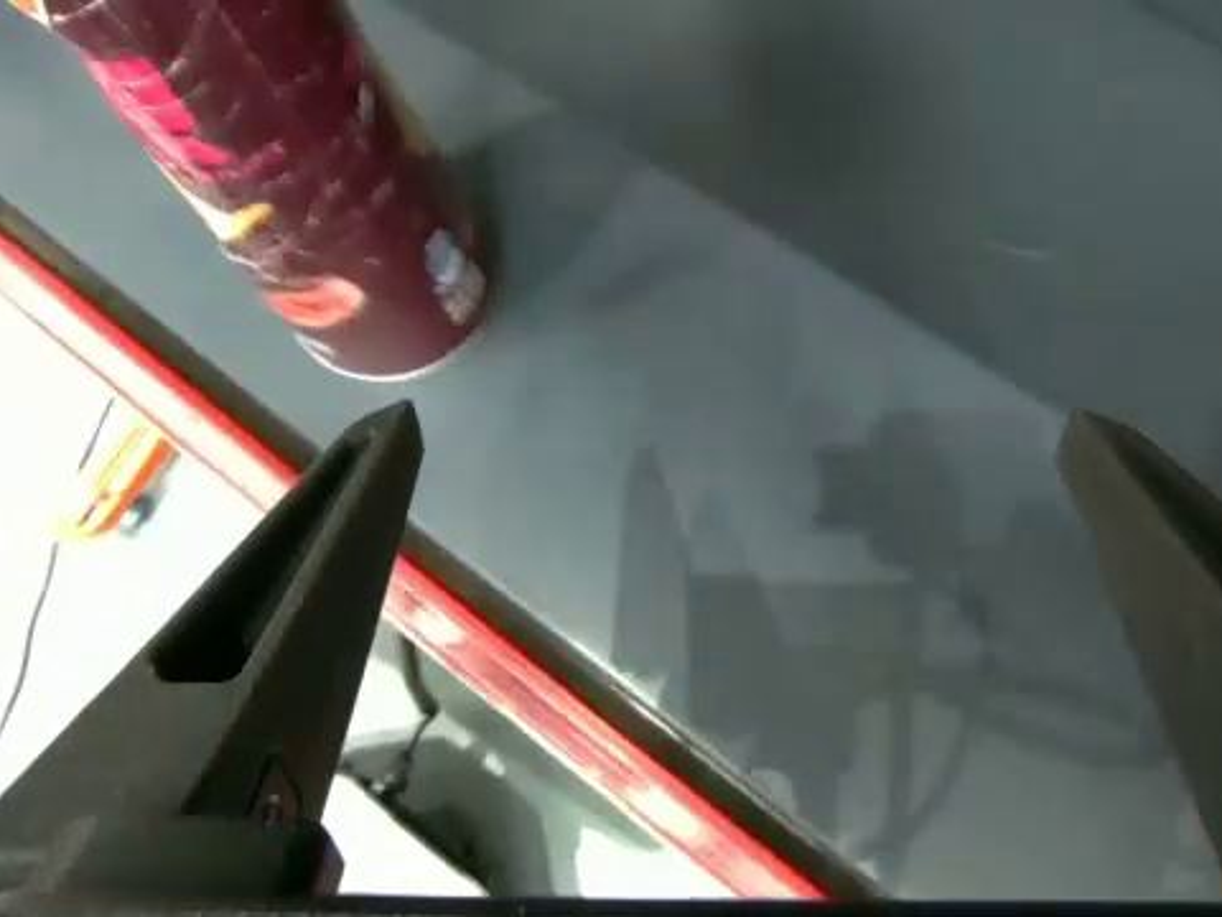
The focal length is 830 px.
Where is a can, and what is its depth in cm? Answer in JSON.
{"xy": [273, 128], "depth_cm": 15.9}
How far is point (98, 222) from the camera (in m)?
0.28
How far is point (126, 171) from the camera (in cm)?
28.8
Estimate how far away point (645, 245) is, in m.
0.28
